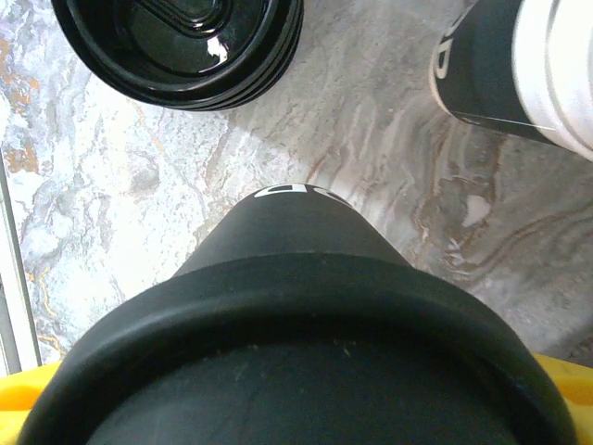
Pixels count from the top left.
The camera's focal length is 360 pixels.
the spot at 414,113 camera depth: 22 cm
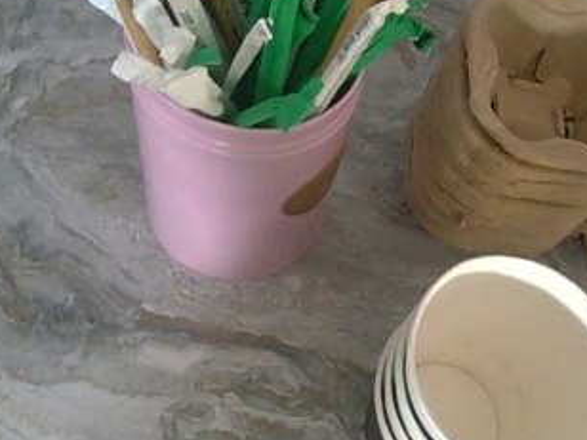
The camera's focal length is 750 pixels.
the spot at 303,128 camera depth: 32 cm
